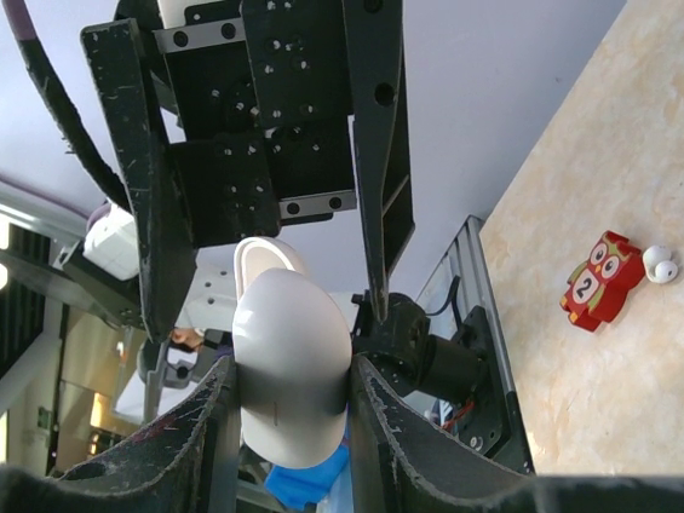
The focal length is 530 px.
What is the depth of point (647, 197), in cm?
40.4
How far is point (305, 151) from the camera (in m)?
0.231
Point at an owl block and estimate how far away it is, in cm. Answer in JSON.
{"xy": [602, 278], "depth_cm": 39.0}
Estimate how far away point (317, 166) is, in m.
0.235
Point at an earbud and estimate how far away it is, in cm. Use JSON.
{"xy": [660, 266], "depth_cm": 34.6}
